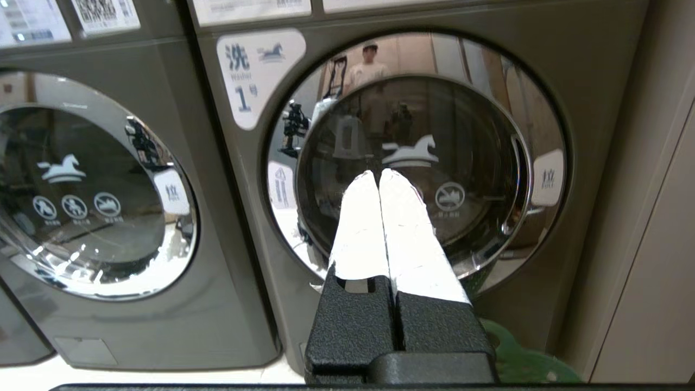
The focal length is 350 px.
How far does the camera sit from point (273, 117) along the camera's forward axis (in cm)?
60.1

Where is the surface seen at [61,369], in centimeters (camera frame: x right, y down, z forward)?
(-85.7, 51.5, 104.9)

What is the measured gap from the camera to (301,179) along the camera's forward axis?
0.650 metres

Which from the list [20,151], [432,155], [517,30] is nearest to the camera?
[517,30]

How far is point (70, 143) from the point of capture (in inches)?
27.15

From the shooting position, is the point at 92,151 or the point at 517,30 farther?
the point at 92,151

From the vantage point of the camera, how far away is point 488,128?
1.899ft

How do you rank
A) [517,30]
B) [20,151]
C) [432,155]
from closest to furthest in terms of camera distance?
[517,30] → [432,155] → [20,151]

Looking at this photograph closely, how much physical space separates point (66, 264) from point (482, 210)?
936mm

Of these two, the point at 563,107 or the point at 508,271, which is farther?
the point at 508,271

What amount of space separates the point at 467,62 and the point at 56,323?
1175 mm

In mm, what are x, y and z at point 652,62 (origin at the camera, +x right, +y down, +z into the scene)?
(472, -208, 546)

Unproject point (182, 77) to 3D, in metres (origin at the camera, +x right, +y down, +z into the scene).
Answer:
(-0.294, -0.210, 0.623)

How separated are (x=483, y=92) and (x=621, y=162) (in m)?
0.305

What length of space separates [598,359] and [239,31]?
38.73 inches

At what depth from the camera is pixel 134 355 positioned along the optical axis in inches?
38.30

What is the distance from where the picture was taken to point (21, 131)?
68.5 cm

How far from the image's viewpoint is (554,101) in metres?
0.549

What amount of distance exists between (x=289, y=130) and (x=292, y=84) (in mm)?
78

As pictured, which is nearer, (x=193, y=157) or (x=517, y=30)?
(x=517, y=30)

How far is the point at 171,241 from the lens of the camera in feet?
2.540

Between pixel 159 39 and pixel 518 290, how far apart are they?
819 mm

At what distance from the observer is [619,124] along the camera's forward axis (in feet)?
1.988
